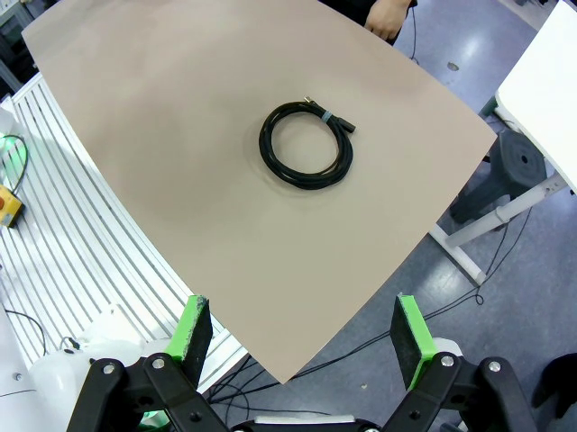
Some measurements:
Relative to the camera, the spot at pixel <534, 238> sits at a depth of 1.410 m.
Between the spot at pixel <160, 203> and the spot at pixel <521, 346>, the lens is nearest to the spot at pixel <160, 203>.
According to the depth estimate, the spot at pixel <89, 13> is 0.631 m from the camera.
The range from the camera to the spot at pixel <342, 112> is 0.534 m.
